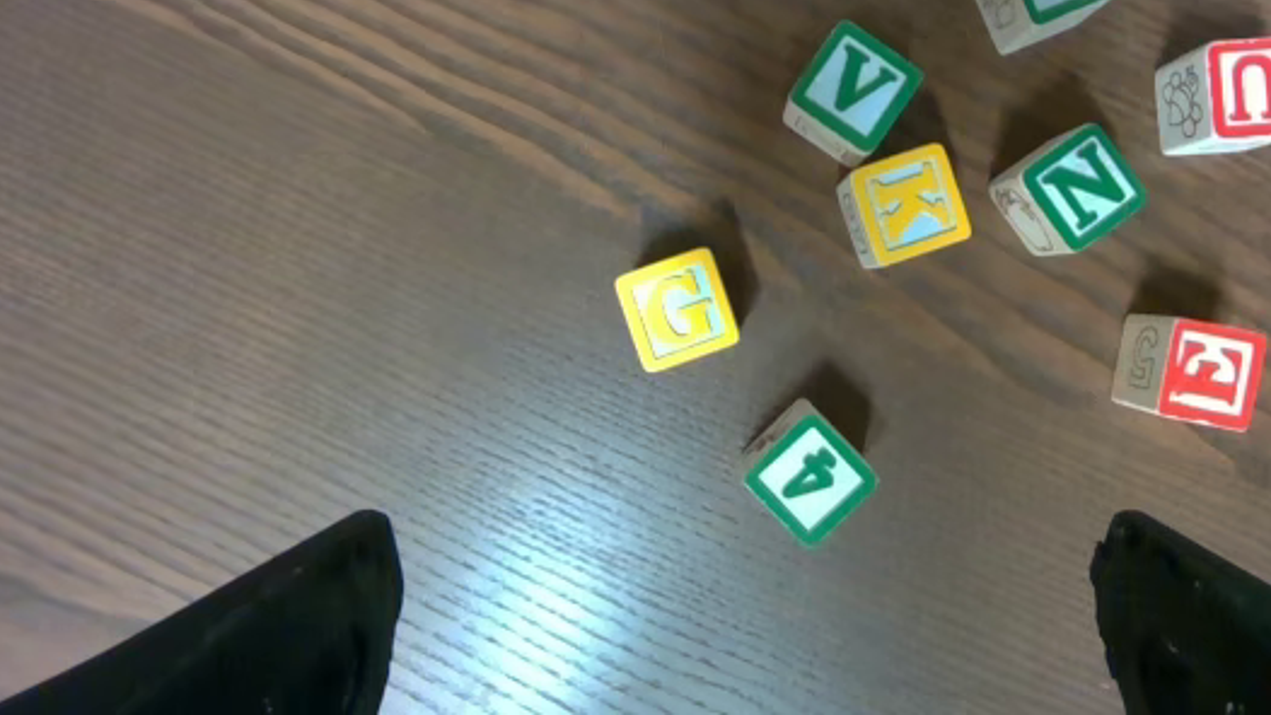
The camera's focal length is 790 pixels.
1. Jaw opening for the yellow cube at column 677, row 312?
Around 3.1 cm.
